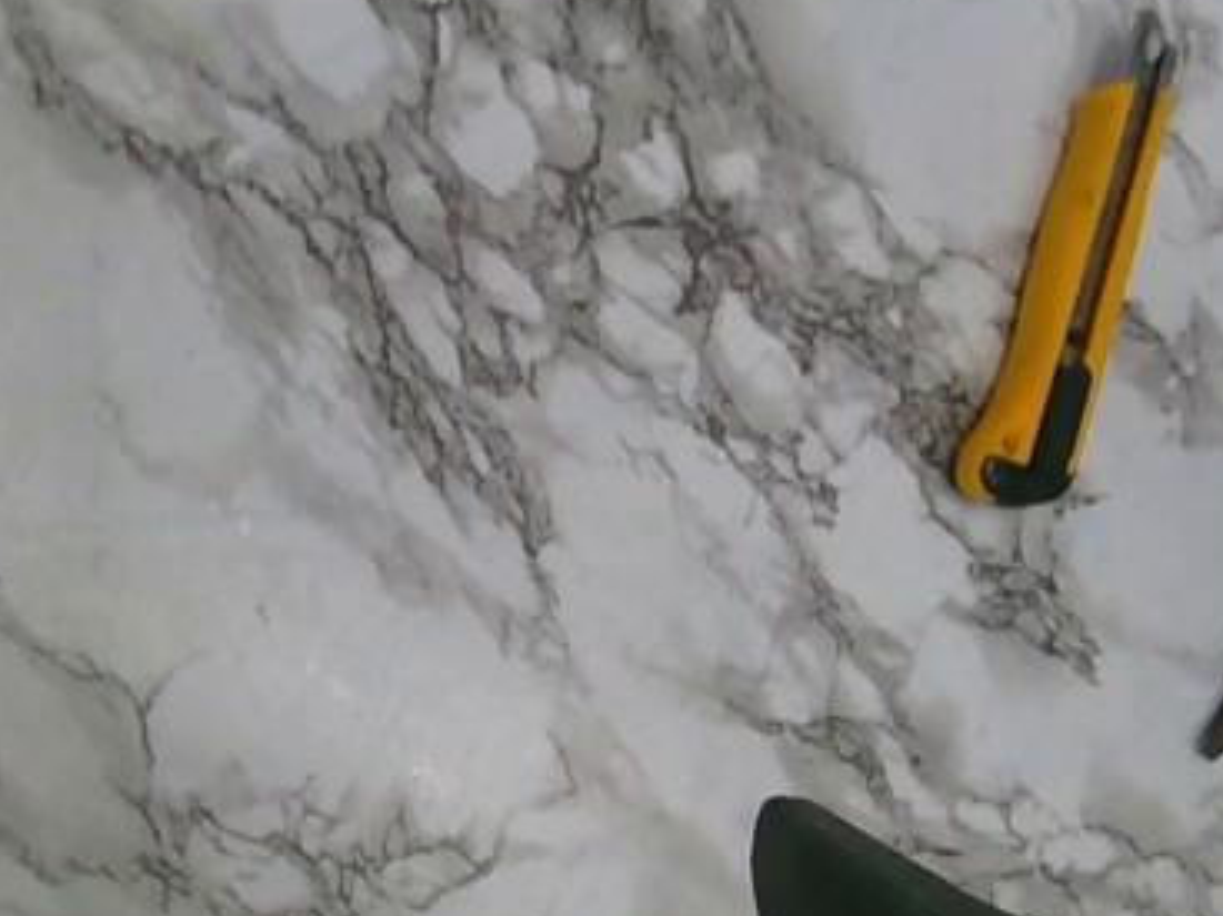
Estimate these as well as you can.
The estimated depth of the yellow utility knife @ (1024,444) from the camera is 35.6 centimetres.
